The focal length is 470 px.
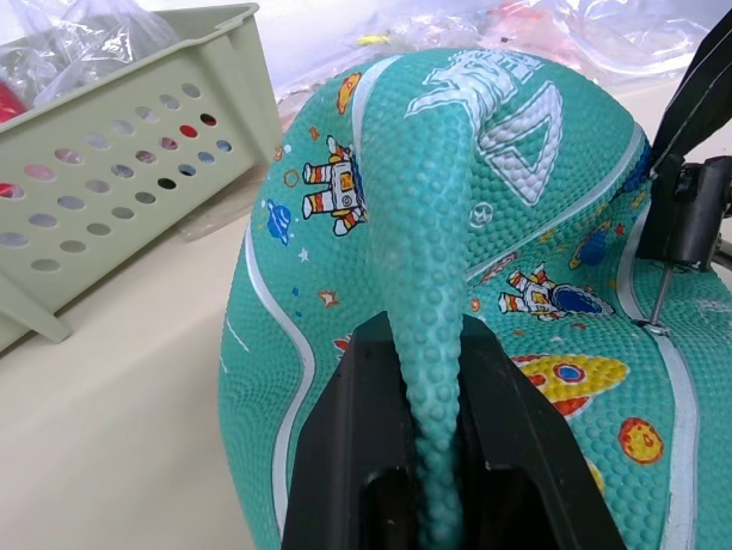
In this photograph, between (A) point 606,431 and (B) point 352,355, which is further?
(A) point 606,431

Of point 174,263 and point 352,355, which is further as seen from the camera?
point 174,263

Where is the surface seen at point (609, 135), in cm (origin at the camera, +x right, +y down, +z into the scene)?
(6.3, -3.6, 12.1)

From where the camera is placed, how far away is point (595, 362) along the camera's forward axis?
0.349 ft

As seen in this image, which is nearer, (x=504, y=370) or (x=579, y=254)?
(x=504, y=370)

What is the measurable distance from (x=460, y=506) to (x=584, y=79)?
0.110m

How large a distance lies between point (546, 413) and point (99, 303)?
29.7 centimetres

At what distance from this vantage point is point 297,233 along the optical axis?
0.129m

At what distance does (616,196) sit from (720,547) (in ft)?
0.280

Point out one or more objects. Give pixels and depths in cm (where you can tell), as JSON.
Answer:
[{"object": "ball", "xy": [429, 232], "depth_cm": 6.6}, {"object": "needle", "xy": [658, 300]}]

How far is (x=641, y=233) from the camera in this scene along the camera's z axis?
0.145 metres

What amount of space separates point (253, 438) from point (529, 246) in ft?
0.290

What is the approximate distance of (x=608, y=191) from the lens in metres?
0.125

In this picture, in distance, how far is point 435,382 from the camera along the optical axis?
6.2 cm

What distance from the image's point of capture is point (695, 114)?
13.0 centimetres

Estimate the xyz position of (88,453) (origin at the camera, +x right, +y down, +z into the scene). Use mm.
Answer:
(-127, 82, 214)

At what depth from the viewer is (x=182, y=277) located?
0.983 feet

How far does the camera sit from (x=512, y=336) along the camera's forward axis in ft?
0.378
